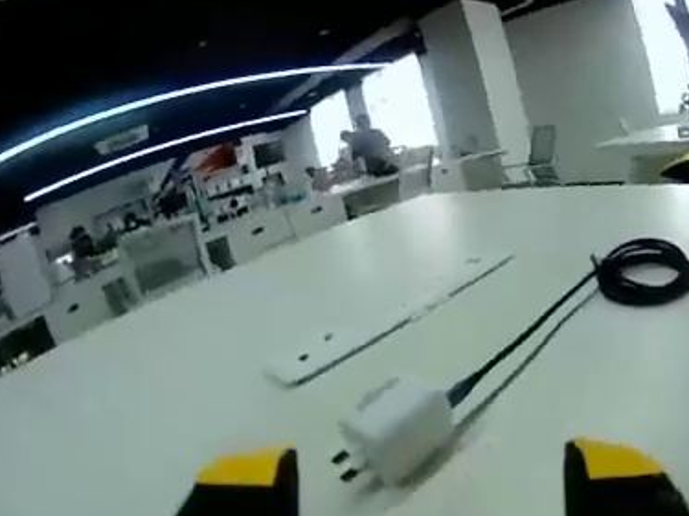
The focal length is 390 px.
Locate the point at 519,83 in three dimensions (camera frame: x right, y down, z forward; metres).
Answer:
(2.237, -2.395, 4.462)

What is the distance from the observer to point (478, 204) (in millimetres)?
786

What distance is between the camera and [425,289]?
40.5cm

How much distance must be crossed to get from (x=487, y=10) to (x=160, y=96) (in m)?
4.21

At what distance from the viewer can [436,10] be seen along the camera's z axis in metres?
3.98

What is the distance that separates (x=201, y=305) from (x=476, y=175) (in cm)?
337.4

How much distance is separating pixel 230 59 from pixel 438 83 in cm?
257.7

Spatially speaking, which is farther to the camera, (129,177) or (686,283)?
(129,177)

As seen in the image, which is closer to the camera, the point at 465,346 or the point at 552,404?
the point at 552,404

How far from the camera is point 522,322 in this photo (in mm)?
277

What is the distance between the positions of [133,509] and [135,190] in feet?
22.33

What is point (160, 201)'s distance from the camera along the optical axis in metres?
5.52

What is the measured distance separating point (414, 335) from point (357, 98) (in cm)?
646.9

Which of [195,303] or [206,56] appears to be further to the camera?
[206,56]

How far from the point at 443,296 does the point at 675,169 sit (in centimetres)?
28.1

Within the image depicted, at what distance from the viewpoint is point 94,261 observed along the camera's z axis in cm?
344.3

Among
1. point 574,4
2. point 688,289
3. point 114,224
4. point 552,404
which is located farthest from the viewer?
point 114,224

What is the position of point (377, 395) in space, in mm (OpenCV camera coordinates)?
(14, 66, 179)

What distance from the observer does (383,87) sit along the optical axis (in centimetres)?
571.8

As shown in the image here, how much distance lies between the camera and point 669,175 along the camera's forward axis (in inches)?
11.28

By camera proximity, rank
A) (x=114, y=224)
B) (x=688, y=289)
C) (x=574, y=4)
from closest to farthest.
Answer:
(x=688, y=289) → (x=574, y=4) → (x=114, y=224)

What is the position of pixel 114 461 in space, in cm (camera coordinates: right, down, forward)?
(-19.4, 15.5, 24.0)

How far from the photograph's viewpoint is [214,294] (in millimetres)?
680
